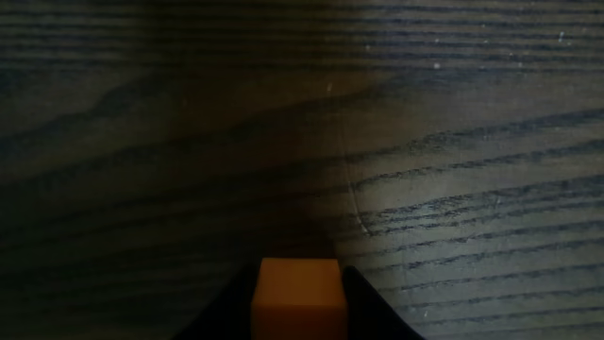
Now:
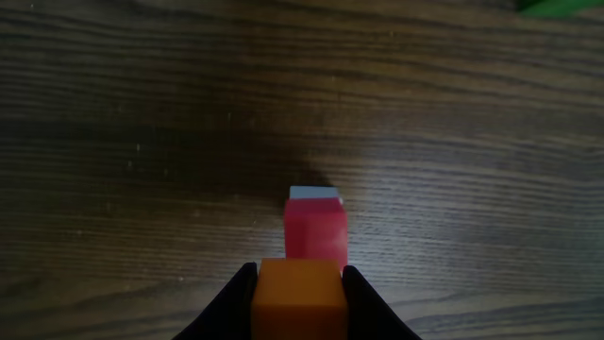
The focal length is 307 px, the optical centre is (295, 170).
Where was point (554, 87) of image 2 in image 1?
out of view
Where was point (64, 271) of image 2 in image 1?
[208, 60]
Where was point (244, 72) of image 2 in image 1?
out of view
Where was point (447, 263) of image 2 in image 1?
out of view
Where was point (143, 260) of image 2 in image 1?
[364, 28]
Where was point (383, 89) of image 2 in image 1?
out of view
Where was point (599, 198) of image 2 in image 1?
out of view
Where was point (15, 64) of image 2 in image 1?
out of view
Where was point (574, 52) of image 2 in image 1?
out of view
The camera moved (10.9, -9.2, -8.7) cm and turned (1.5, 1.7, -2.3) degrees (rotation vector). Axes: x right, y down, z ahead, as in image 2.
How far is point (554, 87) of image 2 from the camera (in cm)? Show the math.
Same point in image 1: out of view, so can't triangulate
Estimated depth: about 16.8 cm
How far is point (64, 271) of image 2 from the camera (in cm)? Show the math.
Same point in image 1: (208, 60)
Lens distortion: small
Without the rotation = (208, 60) rotated by (-1.5, -1.7, 2.3) degrees = (203, 65)
Parallax in y = 65 - 271 = -206 px
Pixels from centre = 65 - 170 = -105 px
Depth = (focal length * move down - pixels from centre * move ahead) / parallax = (307 * (-9.2) - (-105) * (-8.7)) / (-206) = (-2824.4 - 913.5) / (-206) = -3737.9 / (-206) = 18.1 cm
